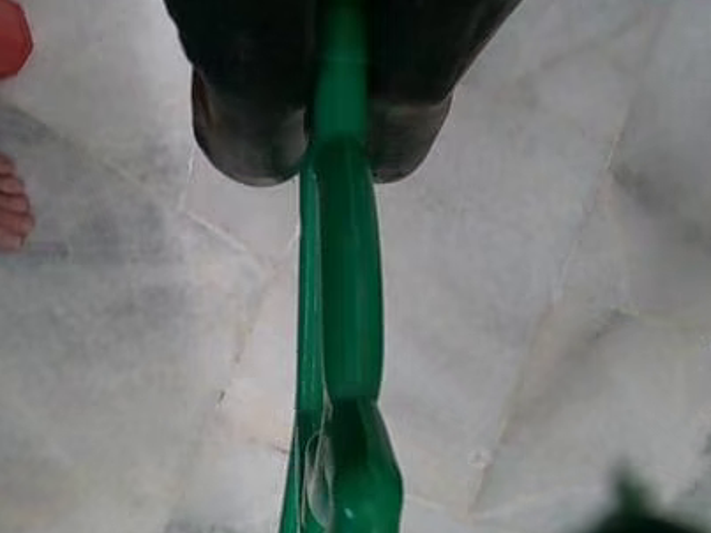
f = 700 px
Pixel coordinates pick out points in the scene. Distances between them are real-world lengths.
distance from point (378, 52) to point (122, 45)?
approximately 58.9 centimeters
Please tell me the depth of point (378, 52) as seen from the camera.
approximately 6.8 centimeters
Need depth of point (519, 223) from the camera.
approximately 65.6 centimeters
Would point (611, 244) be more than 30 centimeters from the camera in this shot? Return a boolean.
true
